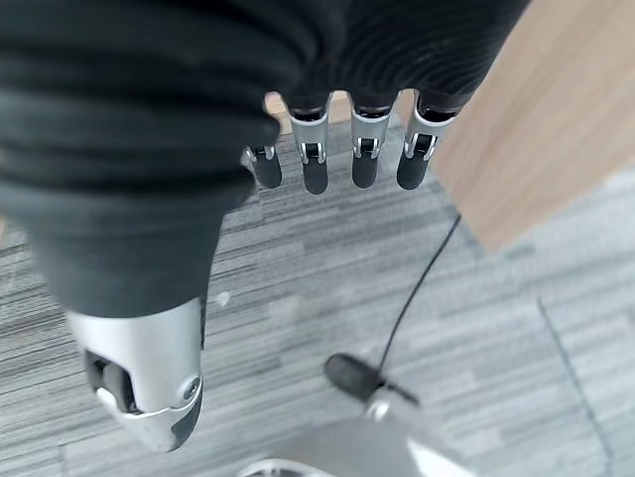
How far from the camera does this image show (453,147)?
1.864 feet

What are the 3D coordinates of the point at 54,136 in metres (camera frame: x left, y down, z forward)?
(0.036, -0.017, 0.046)

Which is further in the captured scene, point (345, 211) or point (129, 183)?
point (345, 211)

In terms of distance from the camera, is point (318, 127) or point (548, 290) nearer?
point (318, 127)

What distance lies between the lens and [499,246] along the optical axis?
1.851ft

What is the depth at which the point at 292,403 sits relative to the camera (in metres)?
0.58

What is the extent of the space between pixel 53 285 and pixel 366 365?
59.6 cm

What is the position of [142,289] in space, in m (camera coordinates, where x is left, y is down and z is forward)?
(0.033, 0.008, 0.064)

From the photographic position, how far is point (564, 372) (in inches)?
22.92

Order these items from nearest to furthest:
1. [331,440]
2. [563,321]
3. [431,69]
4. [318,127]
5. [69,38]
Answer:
1. [69,38]
2. [431,69]
3. [318,127]
4. [331,440]
5. [563,321]

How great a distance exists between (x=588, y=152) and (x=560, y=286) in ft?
1.21

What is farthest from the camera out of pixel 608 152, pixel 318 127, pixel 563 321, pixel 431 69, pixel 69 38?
pixel 563 321

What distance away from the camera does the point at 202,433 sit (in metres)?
0.58

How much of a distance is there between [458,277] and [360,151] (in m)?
0.57

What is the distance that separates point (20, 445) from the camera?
580 mm

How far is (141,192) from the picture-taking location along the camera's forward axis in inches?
2.10

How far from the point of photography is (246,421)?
58.0cm

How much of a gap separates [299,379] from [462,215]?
0.46 metres

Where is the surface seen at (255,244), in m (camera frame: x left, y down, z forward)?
(0.101, -0.016, 0.676)

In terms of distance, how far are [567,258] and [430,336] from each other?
1.089 feet

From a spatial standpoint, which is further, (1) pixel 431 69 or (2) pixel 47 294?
(2) pixel 47 294

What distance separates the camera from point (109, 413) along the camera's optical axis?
1.939 feet

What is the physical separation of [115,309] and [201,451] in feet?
2.06
